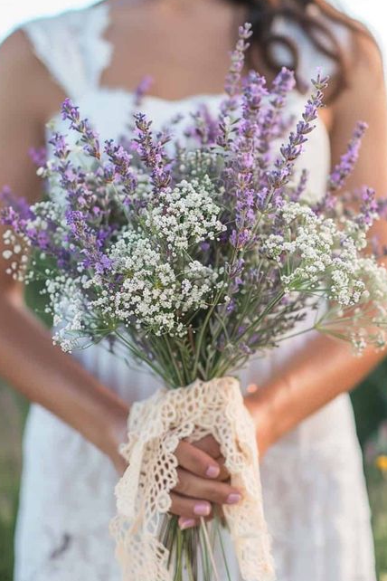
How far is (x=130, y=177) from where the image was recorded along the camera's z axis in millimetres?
1099

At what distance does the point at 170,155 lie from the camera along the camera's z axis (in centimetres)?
157

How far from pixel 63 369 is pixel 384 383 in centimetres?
306

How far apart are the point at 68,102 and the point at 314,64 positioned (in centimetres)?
115

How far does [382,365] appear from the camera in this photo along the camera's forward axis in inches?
175

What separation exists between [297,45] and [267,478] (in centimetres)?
111

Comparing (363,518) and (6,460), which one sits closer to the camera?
(363,518)

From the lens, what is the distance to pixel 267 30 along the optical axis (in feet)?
6.75

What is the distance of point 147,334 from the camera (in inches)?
46.4

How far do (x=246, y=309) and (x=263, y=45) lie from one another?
1.05 metres

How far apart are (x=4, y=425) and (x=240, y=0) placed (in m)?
3.64

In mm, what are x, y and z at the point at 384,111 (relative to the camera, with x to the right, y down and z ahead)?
(476, -445, 1946)

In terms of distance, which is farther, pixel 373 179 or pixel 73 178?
pixel 373 179

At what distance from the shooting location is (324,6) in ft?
7.03

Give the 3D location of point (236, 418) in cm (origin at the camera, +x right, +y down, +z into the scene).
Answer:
(7, 22, 135)

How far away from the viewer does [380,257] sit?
62.6 inches

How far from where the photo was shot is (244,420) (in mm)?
1368

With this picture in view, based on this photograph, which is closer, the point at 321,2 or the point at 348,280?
the point at 348,280

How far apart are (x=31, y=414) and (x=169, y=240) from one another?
3.96ft

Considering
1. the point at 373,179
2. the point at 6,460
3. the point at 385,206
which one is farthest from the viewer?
the point at 6,460

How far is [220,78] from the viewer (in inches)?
80.6

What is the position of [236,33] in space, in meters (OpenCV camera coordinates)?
(0.12, -0.70, 2.13)

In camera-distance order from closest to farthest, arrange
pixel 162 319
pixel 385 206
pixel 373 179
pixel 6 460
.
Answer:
pixel 162 319 → pixel 385 206 → pixel 373 179 → pixel 6 460
